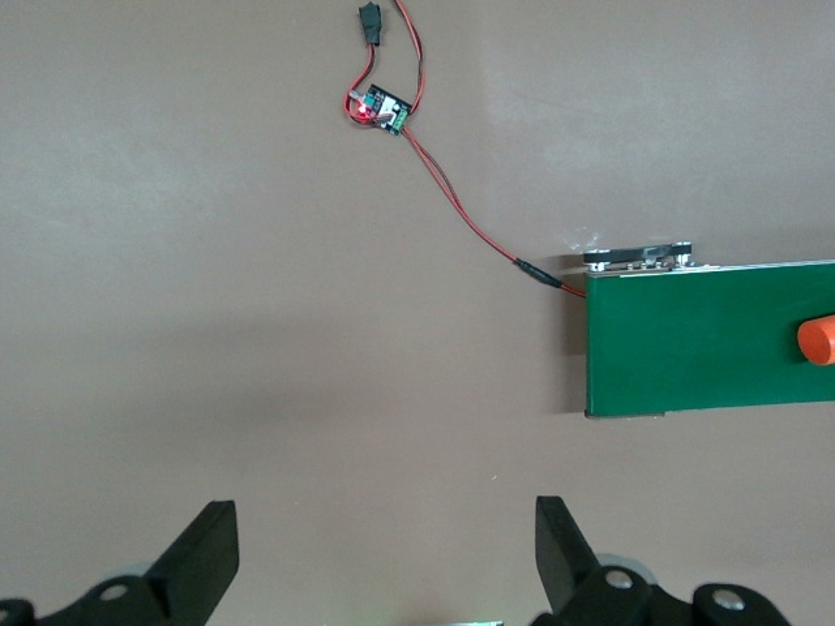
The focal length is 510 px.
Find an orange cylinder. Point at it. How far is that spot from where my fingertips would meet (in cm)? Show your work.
Where the fingertips would meet: at (389, 509), depth ~ 16.4 cm
Orange cylinder: at (816, 333), depth ~ 49.5 cm
Forward = object depth - fingertip depth = 49.5 - 16.4 = 33.1 cm
Right of the fingertips ~ 40.0 cm
Down from the fingertips ~ -4.8 cm
Distance = sqrt(forward**2 + right**2 + down**2) = sqrt(33.1**2 + 40.0**2 + (-4.8)**2) = 52.1 cm
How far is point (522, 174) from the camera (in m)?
0.556
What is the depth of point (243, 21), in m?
0.526
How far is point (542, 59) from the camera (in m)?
0.533
